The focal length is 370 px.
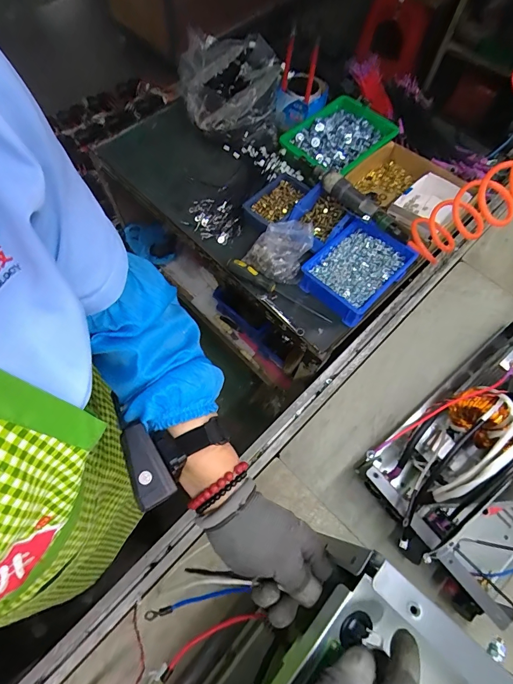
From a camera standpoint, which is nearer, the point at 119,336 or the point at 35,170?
the point at 35,170

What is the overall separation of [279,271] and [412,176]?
43.7cm

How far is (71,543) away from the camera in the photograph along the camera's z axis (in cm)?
37.8

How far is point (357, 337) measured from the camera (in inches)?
28.61

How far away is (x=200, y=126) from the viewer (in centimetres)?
85.5

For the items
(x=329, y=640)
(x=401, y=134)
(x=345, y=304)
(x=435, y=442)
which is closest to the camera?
(x=329, y=640)

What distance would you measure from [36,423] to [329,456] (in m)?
0.52

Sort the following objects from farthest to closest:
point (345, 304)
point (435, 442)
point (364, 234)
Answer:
point (364, 234)
point (345, 304)
point (435, 442)

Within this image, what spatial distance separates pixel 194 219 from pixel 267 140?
26.8 centimetres

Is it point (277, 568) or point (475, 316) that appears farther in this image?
point (475, 316)

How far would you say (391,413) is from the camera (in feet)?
2.25

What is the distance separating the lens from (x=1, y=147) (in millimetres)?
172

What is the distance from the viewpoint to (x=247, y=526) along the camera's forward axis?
31.2 cm

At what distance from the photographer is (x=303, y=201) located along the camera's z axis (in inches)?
31.35

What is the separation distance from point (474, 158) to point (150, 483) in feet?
3.28

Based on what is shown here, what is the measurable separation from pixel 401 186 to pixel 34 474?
93.8 cm

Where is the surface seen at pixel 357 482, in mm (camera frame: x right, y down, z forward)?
(170, 236, 617)

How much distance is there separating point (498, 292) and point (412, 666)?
74.3 centimetres

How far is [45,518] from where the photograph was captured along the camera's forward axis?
271 millimetres

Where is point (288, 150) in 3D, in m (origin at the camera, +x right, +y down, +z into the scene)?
(0.073, -0.437, 0.838)

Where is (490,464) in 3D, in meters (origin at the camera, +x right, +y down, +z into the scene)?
(0.289, 0.151, 0.453)

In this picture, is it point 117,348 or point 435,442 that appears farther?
point 435,442

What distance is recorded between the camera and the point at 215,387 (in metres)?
0.36
